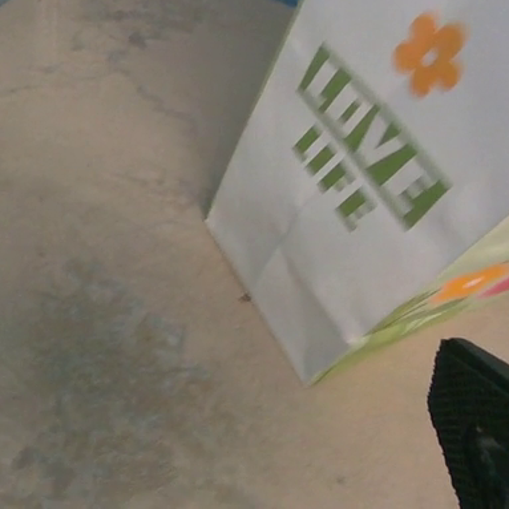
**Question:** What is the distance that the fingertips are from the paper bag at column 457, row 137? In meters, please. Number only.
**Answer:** 0.116

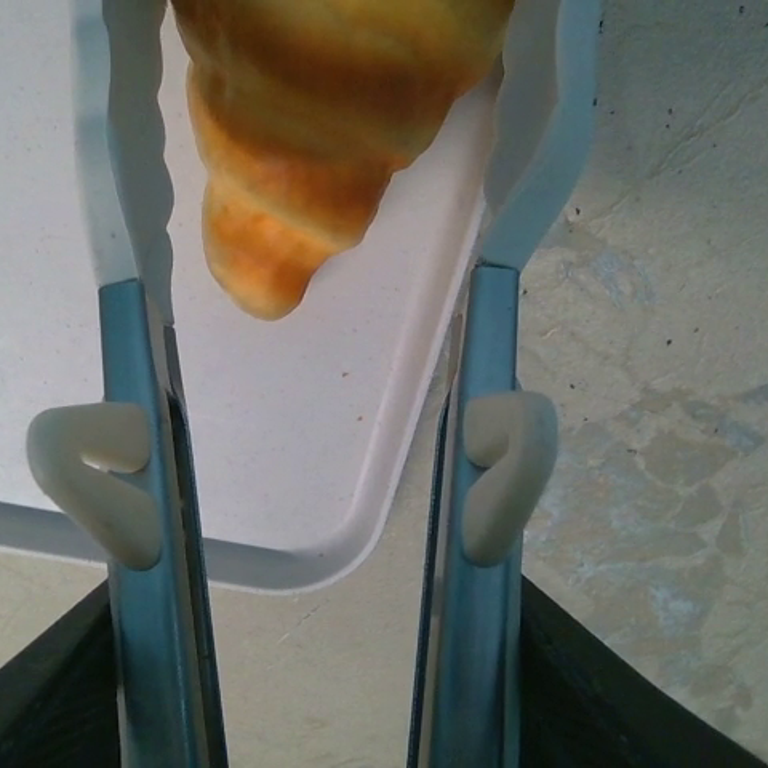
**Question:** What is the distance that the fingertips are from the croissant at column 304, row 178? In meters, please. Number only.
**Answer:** 0.086

